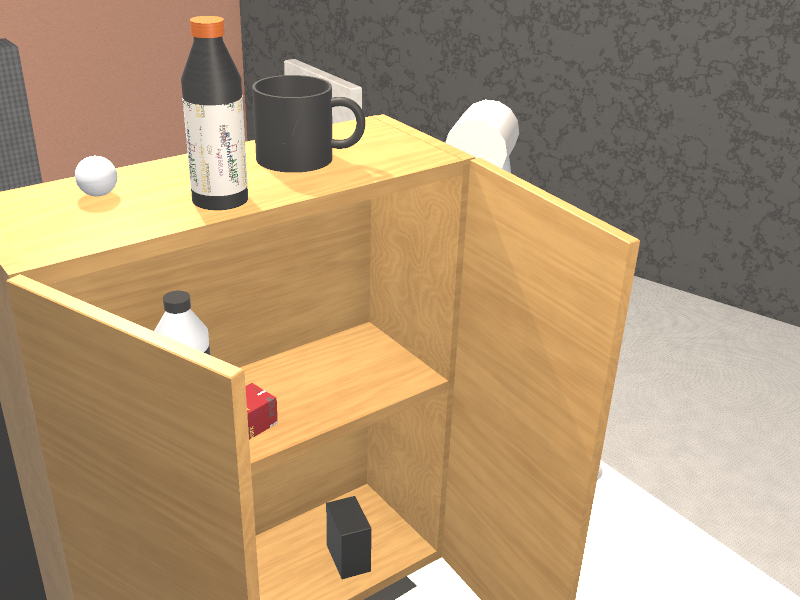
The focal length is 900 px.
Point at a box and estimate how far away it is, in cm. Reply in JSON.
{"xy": [348, 537], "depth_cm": 122.1}
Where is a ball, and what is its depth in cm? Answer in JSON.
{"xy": [96, 176], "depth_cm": 86.8}
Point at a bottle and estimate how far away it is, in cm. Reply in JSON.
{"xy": [214, 119], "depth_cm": 82.8}
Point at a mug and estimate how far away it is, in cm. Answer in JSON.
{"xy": [298, 123], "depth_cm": 93.7}
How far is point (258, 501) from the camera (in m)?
1.299
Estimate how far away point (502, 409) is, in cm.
108.6
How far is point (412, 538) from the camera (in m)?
1.330
